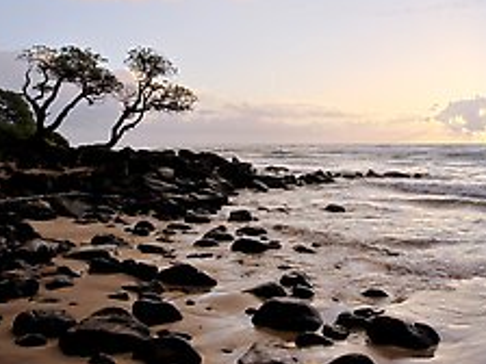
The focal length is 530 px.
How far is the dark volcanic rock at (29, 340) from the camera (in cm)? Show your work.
Edges: (14, 339), (48, 338)
True size ~ 28.2 cm
Size in the image = sqrt((48 - 14)**2 + (339 - 338)**2) = 34 px
Distance = focal length * true size / size in the image = 530 * 28.2 / 34 = 439.6 cm
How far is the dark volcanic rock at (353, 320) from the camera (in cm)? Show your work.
Edges: (334, 322), (370, 318)
True size ~ 37.6 cm
Size in the image = sqrt((370 - 334)**2 + (322 - 318)**2) = 36 px
Distance = focal length * true size / size in the image = 530 * 37.6 / 36 = 553.6 cm
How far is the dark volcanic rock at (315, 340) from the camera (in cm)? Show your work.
Edges: (294, 342), (331, 340)
True size ~ 34.1 cm
Size in the image = sqrt((331 - 294)**2 + (342 - 340)**2) = 37 px
Distance = focal length * true size / size in the image = 530 * 34.1 / 37 = 488.5 cm
